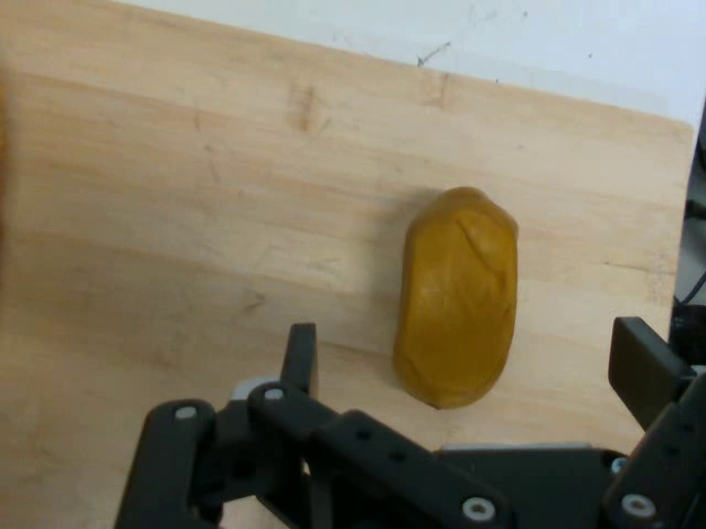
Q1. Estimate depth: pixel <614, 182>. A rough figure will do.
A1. About 0.33 metres.

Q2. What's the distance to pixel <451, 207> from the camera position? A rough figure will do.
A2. About 0.28 metres.

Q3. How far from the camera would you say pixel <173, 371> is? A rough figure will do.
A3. About 0.30 metres.

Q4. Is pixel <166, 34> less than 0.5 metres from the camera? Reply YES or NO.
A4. YES.

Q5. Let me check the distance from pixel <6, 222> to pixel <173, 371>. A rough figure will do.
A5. About 0.10 metres.

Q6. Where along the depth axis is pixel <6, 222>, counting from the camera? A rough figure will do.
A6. About 0.31 metres.

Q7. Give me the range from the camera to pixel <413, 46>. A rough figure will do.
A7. About 0.35 metres.

